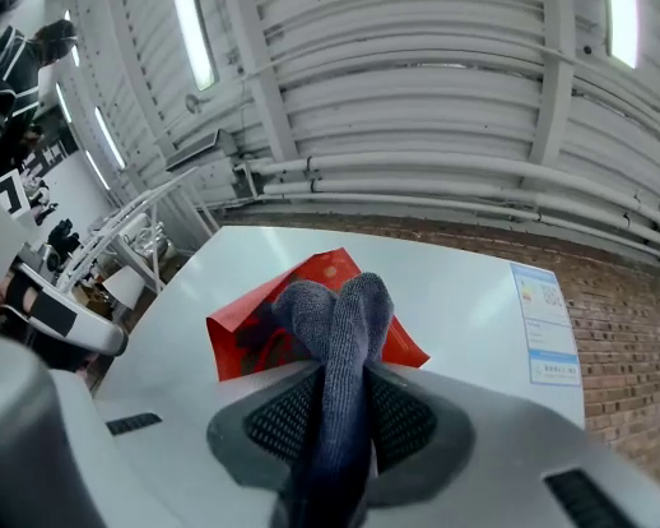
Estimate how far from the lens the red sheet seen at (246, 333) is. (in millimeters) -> Around 136 mm.
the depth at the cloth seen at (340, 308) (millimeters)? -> Close to 107 mm.
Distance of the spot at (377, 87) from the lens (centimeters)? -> Looks like 100.8 cm.
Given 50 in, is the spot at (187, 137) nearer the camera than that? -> No
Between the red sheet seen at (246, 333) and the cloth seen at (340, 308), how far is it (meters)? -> Looks like 0.080 m.
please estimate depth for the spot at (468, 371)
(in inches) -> Its depth is about 4.3 in.
